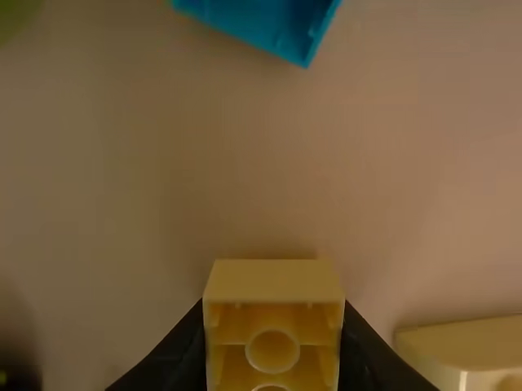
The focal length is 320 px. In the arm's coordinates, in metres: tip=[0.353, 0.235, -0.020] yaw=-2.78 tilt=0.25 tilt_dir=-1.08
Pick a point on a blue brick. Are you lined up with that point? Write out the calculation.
Blue brick: pixel (265, 24)
Going straight down, the gripper lands at: (269, 313)
Gap right in the image ≈ 0.000 m
Gap up in the image ≈ 0.076 m
Image right, in the arm's axes = (cos(yaw), sin(yaw)) = (cos(-2.78), sin(-2.78)) = (-0.935, -0.354)
Image up, in the arm's axes = (-sin(yaw), cos(yaw)) = (0.354, -0.935)
Move = gap right × image right + gap up × image up = 0.000 × (-0.935, -0.354) + 0.076 × (0.354, -0.935) = (0.027, -0.071) m
Target = tip + move = (0.353, 0.235) + (0.027, -0.071) = (0.380, 0.164) m
Distance to move = √(0.027² + (-0.071)²) = 0.076 m
Lined up (within 0.02 m)? 0.076 ≥ 0.02, so no
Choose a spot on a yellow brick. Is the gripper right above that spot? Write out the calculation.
Yellow brick: pixel (273, 281)
Going straight down, the gripper lands at: (269, 313)
Gap right in the image ≈ 0.001 m
Gap up in the image ≈ 0.018 m
Image right, in the arm's axes = (cos(yaw), sin(yaw)) = (cos(-2.78), sin(-2.78)) = (-0.935, -0.354)
Image up, in the arm's axes = (-sin(yaw), cos(yaw)) = (0.354, -0.935)
Move = gap right × image right + gap up × image up = 0.001 × (-0.935, -0.354) + 0.018 × (0.354, -0.935) = (0.005, -0.017) m
Target = tip + move = (0.353, 0.235) + (0.005, -0.017) = (0.358, 0.218) m
Distance to move = √(0.005² + (-0.017)²) = 0.018 m
Lined up (within 0.02 m)? 0.018 < 0.02, so yes
